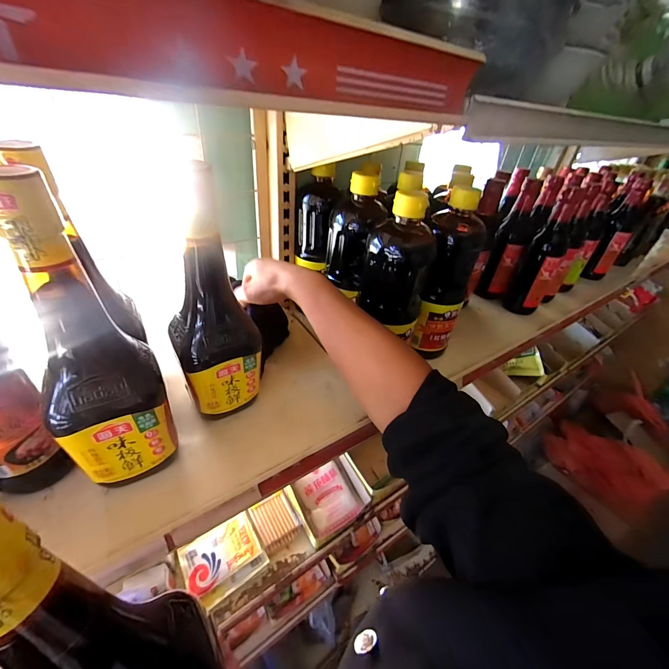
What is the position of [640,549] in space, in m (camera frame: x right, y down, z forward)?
(1.086, 0.761, 1.103)

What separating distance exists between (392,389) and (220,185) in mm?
428

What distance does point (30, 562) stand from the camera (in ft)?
0.431

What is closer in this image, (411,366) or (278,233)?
(411,366)

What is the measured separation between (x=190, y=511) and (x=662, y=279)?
1790mm

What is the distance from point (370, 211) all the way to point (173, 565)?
2.102 ft

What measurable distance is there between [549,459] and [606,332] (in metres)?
0.554

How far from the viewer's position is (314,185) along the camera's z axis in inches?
18.49

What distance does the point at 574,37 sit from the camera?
1.129 ft

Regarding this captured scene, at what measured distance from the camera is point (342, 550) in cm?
81.1

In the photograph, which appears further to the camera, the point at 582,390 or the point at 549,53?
the point at 582,390

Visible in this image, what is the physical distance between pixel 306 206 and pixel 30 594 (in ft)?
1.521

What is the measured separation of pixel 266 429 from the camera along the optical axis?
0.382 meters

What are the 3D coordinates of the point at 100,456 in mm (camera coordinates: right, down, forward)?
(-197, 102, 262)

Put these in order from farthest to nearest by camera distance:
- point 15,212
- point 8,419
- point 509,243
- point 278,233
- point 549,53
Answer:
1. point 509,243
2. point 278,233
3. point 549,53
4. point 8,419
5. point 15,212

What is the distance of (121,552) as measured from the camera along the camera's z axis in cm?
26.3

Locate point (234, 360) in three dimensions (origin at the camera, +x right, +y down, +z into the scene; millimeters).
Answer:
(-104, 27, 321)

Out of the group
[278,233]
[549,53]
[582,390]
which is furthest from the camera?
[582,390]

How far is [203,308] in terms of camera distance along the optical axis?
296 mm

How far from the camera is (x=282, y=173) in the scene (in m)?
0.441

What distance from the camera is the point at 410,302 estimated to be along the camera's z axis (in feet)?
1.244

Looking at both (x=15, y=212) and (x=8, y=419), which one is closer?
(x=15, y=212)

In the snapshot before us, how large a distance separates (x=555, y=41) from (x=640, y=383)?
5.611 feet
